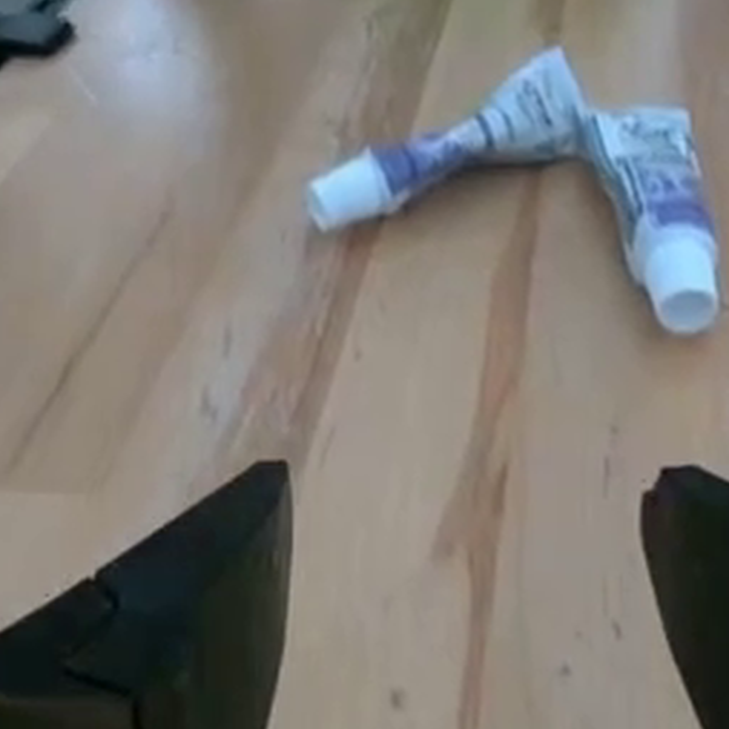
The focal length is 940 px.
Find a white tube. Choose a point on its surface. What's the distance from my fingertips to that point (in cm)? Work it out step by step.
Where the fingertips would meet: pixel (461, 494), depth ≈ 10.9 cm
White tube: pixel (520, 130), depth ≈ 28.6 cm
Ahead = object depth - fingertip depth = 28.6 - 10.9 = 17.7 cm
Right of the fingertips ≈ 3.5 cm
Down from the fingertips ≈ -8.1 cm
Total distance = sqrt(ahead^2 + right^2 + down^2) = sqrt(17.7^2 + 3.5^2 + (-8.1)^2) = 19.8 cm
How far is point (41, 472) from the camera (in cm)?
22.6
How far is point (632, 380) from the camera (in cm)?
22.9
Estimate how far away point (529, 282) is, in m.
0.26
